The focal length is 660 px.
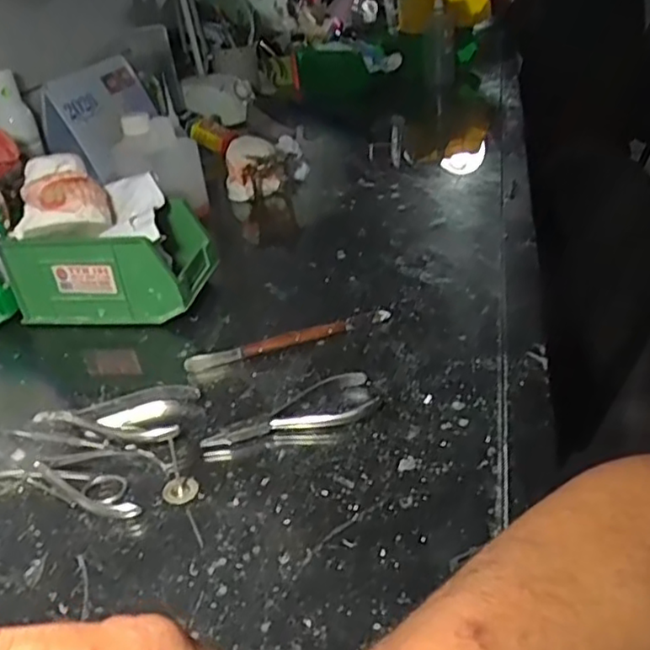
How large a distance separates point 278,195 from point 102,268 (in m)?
0.34

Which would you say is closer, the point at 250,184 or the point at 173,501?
the point at 173,501

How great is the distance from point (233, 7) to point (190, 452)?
112.1 centimetres

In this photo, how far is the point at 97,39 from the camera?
1140 mm

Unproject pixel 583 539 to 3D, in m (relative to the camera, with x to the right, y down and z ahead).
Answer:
(0.108, 0.089, 0.276)

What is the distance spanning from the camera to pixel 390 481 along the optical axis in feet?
1.34

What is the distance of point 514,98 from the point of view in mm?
1131

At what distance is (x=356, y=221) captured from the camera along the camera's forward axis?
75.2 centimetres

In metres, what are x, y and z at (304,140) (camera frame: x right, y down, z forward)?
(-0.041, -0.370, 1.327)

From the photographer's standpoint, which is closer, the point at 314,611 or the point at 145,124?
the point at 314,611

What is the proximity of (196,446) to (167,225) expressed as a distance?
0.939ft

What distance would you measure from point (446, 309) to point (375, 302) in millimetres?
63

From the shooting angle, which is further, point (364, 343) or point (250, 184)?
point (250, 184)

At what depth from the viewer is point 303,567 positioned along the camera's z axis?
0.36 m

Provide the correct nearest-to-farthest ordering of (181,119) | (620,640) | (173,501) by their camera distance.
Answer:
1. (620,640)
2. (173,501)
3. (181,119)

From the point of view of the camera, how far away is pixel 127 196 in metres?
0.63

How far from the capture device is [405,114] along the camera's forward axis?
57.14 inches

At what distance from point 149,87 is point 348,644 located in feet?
3.31

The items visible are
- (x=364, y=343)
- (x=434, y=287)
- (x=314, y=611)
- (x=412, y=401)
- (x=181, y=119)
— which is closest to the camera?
(x=314, y=611)

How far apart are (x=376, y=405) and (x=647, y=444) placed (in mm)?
1341

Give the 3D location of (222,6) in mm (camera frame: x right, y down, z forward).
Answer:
(-203, -631, 1314)

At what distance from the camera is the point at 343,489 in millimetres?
406

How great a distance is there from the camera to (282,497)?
0.41 meters
